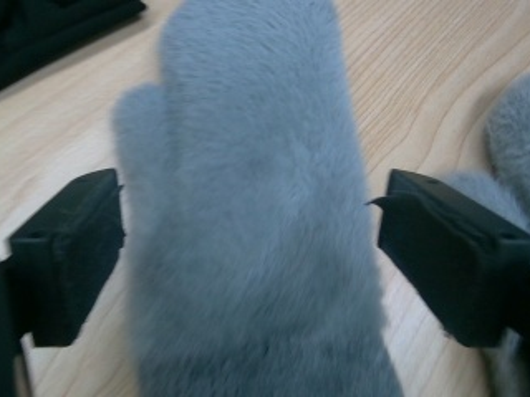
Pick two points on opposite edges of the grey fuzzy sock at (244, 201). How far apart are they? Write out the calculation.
Physical size: about 9.9 cm
Endpoints: (129, 210), (365, 192)
Size in pixels = sqrt((365 - 129)^2 + (210 - 192)^2) = 237 px
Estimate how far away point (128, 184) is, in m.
0.147
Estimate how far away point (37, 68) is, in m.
0.167
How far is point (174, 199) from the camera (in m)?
0.140
